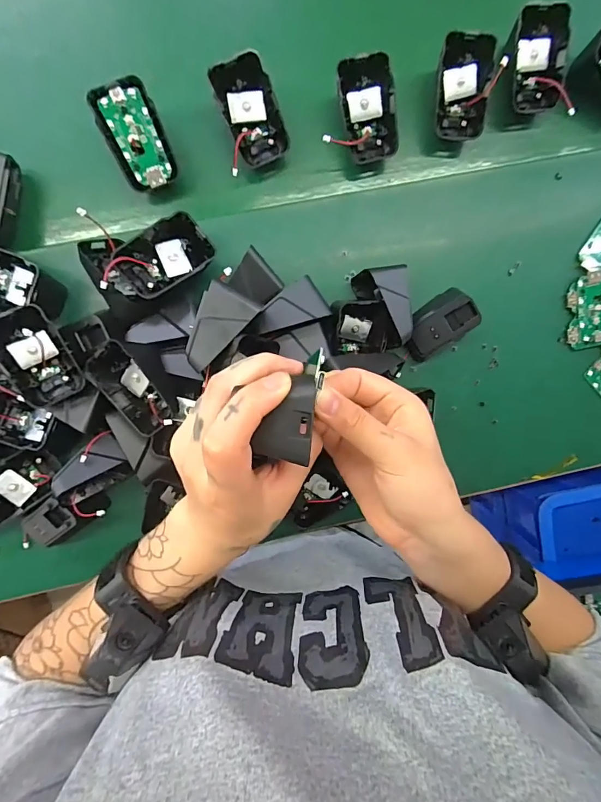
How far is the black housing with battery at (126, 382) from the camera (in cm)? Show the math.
Opposite edges: (95, 351), (158, 428)
Physical size: about 7.8 cm
Size in pixels = sqrt((158 - 95)^2 + (428 - 351)^2) = 99 px
Focal length: about 410 px
Depth = focal length * physical size / size in pixels = 410 * 7.8 / 99 = 32.3 cm
